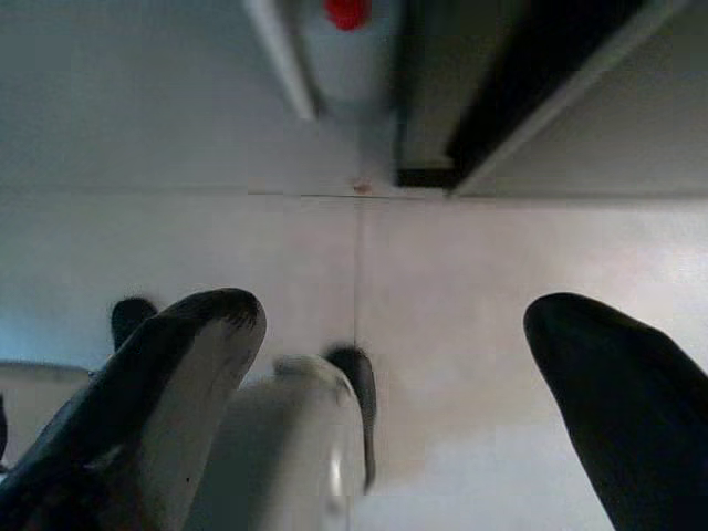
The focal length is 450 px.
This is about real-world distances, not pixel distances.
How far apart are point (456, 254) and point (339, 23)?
324 mm

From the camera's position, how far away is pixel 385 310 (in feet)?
2.020

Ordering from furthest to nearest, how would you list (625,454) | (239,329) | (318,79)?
1. (318,79)
2. (239,329)
3. (625,454)

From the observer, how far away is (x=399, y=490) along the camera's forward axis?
2.021 ft

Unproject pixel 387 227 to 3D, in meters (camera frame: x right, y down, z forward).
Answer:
(0.046, -0.045, 0.616)

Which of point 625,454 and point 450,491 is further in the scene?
point 450,491

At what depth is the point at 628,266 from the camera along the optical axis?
60.5 cm

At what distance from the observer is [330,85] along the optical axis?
0.566 m

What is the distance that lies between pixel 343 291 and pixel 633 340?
1.820 feet

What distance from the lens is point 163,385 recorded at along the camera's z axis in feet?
0.210

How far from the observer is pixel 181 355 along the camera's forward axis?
6.9cm

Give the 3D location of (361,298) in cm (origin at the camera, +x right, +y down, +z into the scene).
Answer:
(0.9, 5.2, 62.1)

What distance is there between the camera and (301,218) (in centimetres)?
62.4

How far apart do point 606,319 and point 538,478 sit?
2.060ft

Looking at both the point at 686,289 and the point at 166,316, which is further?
the point at 686,289

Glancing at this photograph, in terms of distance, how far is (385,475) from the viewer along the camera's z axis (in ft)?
2.008

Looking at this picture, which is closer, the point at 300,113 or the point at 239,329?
the point at 239,329

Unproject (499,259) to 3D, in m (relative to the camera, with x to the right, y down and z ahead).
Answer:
(0.196, -0.001, 0.605)

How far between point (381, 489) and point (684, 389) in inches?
24.80

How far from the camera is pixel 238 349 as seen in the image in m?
0.093

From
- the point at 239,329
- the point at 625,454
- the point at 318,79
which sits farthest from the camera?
the point at 318,79

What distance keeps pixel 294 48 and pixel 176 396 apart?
1.579 ft

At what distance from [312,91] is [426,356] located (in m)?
0.377
